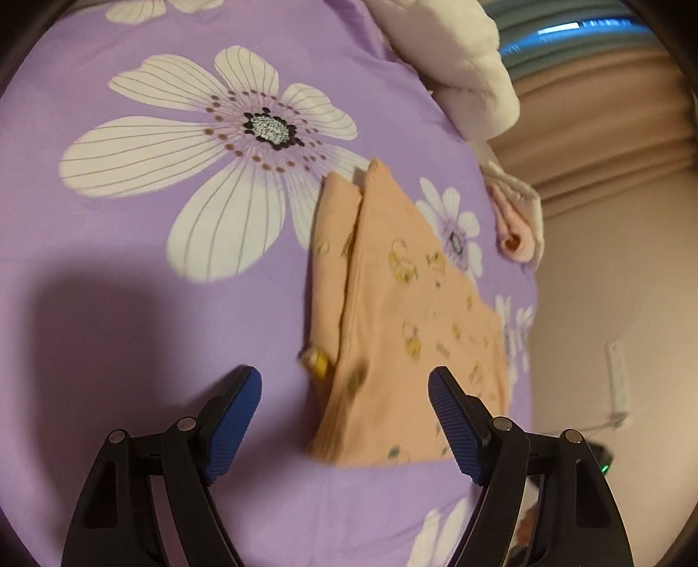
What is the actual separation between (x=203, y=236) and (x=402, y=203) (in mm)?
198

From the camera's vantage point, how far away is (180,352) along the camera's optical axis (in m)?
0.092

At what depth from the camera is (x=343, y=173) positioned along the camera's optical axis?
21.7cm

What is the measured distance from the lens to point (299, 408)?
0.414 feet

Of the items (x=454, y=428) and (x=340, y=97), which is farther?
(x=340, y=97)

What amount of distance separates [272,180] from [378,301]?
0.345 feet

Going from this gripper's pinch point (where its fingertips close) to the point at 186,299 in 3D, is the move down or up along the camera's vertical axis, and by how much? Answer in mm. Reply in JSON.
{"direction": "up", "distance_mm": 35}

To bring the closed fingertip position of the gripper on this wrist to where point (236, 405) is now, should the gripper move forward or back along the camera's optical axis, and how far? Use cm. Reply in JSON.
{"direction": "back", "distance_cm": 4.5}

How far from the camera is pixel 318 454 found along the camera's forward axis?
0.392 ft

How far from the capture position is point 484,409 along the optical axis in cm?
8.1

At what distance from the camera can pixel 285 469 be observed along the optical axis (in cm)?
10.8

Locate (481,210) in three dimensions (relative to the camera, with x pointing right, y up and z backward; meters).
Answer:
(0.293, 0.196, -0.514)

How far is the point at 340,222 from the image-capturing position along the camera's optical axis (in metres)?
0.179

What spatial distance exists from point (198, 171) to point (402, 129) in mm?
354

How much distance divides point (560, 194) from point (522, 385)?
4.242ft

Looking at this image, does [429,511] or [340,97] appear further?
[340,97]

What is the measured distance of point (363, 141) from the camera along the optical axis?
0.265m

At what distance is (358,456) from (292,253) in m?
0.120

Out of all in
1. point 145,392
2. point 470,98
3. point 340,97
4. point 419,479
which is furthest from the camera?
point 470,98

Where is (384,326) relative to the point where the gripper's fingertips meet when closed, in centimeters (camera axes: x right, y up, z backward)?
(2.4, 1.7, -4.3)

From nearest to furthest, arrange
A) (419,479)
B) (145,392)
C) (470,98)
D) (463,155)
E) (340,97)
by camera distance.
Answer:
1. (145,392)
2. (419,479)
3. (340,97)
4. (470,98)
5. (463,155)

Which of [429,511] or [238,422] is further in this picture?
[429,511]

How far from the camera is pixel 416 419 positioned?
16.7 centimetres

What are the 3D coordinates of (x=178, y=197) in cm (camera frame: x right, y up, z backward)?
(-8.2, 4.9, -10.4)

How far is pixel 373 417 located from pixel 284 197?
14.2cm

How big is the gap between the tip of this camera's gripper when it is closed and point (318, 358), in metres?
0.016

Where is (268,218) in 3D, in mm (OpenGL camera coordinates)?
(-45, 46, -144)
